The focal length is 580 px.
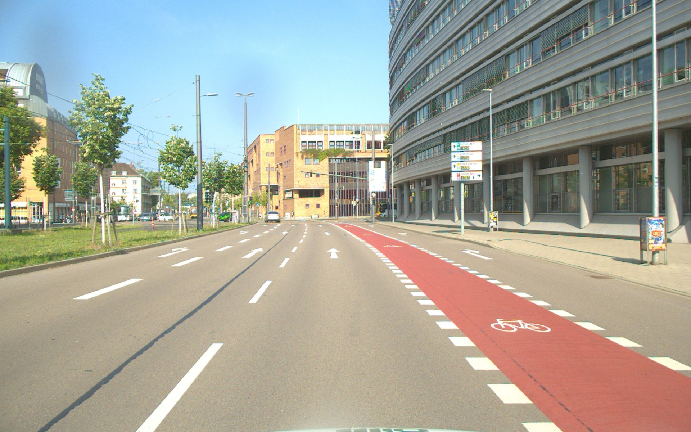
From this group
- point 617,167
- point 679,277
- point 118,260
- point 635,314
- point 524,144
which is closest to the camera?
point 635,314

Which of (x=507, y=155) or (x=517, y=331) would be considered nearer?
(x=517, y=331)

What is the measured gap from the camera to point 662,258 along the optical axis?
16.8 m

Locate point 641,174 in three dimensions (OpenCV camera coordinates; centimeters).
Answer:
(1547, -192, 3098)

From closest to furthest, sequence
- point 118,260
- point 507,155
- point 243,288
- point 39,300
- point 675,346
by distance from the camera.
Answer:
point 675,346 < point 39,300 < point 243,288 < point 118,260 < point 507,155

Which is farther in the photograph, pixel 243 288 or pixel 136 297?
pixel 243 288

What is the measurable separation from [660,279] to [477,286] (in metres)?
4.53

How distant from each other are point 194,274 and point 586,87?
22580 millimetres

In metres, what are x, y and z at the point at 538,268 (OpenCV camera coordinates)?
(4.95, 1.42, 15.35)

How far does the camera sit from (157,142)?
122 feet

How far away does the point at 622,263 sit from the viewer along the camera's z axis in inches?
635

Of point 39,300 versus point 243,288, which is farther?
point 243,288

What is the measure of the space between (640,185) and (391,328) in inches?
1099

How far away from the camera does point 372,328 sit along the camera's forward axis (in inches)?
295

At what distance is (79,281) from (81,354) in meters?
6.59

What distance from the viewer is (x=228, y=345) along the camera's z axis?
6533 mm

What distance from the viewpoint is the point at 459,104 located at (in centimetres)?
4390

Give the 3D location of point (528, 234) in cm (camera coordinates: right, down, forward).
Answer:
(906, 110, 2964)

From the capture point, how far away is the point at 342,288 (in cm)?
1133

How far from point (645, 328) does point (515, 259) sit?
34.5 ft

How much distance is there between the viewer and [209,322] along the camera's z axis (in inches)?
307

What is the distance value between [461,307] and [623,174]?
25283 millimetres

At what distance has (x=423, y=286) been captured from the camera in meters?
11.7
